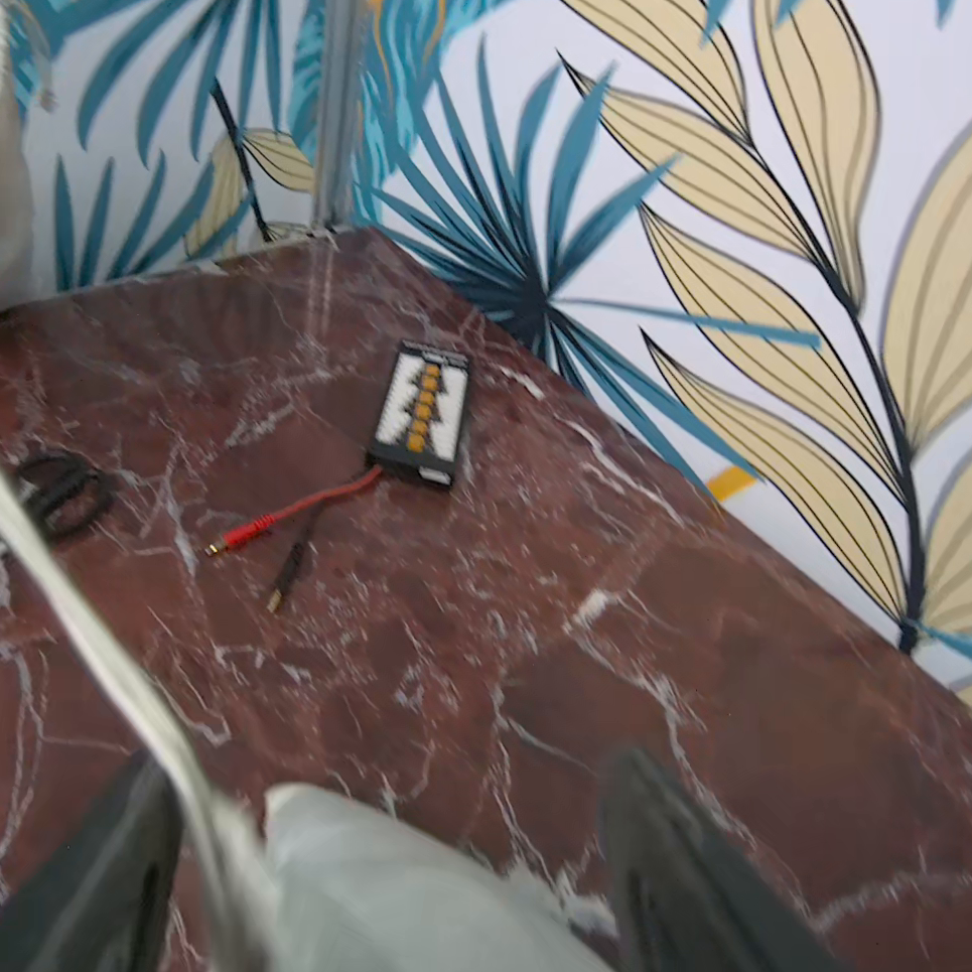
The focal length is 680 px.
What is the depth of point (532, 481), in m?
0.522
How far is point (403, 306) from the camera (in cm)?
67.5
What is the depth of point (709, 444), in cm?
53.4
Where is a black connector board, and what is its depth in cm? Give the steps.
Location: (421, 416)
Opposite edges: (384, 399), (465, 424)
Size in the image = sqrt((465 - 384)**2 + (424 - 399)**2) = 85 px
Real size ~ 6.6 cm
Depth = focal length * real size / size in the image = 680 * 6.6 / 85 = 52.8 cm
